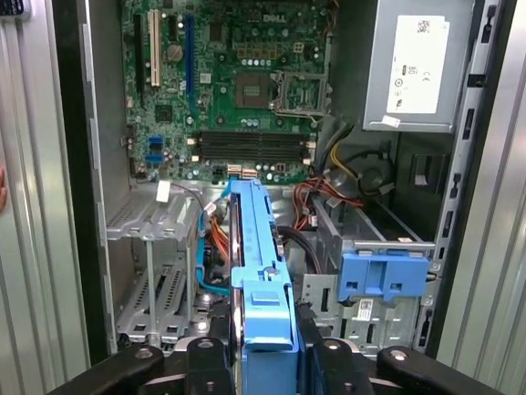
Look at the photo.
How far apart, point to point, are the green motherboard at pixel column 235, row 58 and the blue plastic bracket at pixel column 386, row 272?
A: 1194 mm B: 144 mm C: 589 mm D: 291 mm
D
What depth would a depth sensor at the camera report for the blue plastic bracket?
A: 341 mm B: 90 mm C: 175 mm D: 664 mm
A
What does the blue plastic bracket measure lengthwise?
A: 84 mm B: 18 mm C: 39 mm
A
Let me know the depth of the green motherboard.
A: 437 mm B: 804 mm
A
